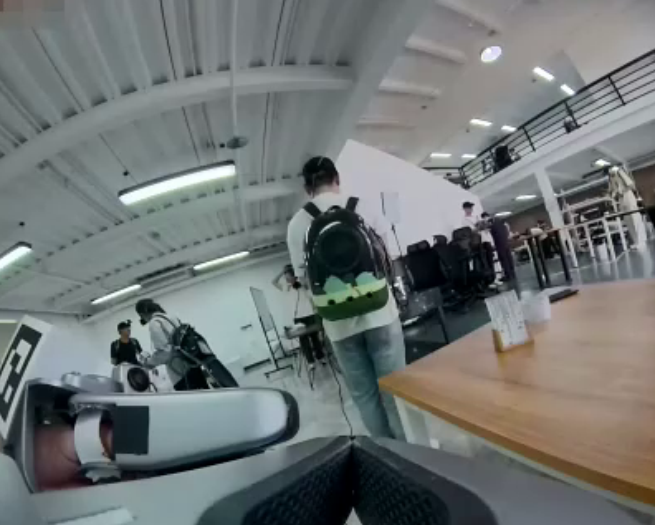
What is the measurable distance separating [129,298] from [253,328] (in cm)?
269.8

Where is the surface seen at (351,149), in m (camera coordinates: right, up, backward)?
(0.345, 1.750, -3.803)

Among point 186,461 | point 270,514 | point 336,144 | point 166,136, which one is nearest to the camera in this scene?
point 270,514

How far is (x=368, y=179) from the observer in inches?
144.23

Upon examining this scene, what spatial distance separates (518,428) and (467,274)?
10.783 ft

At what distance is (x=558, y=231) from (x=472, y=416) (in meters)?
3.711

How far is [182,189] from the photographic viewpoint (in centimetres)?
300.4

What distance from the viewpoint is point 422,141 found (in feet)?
15.883

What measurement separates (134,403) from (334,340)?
1186mm

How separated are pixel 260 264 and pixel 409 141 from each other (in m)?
3.923

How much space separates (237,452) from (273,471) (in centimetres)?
2.2

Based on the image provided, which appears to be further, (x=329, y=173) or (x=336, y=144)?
(x=336, y=144)

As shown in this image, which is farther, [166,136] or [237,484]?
[166,136]

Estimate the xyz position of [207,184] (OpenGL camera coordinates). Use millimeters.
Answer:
(-1537, 1027, -3122)

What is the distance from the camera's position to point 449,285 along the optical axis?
3.140 meters

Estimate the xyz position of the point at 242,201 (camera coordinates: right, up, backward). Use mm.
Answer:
(-1171, 859, -3436)

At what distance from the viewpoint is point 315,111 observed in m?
2.395

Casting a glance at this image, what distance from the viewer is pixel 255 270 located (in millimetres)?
4970

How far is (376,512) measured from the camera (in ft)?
0.213

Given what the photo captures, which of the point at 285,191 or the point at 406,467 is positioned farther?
the point at 285,191

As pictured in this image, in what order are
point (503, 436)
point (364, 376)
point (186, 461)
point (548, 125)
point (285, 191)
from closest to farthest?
1. point (186, 461)
2. point (503, 436)
3. point (364, 376)
4. point (285, 191)
5. point (548, 125)

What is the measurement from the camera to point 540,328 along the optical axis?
55.0 centimetres

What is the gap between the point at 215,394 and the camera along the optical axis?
3.32 inches
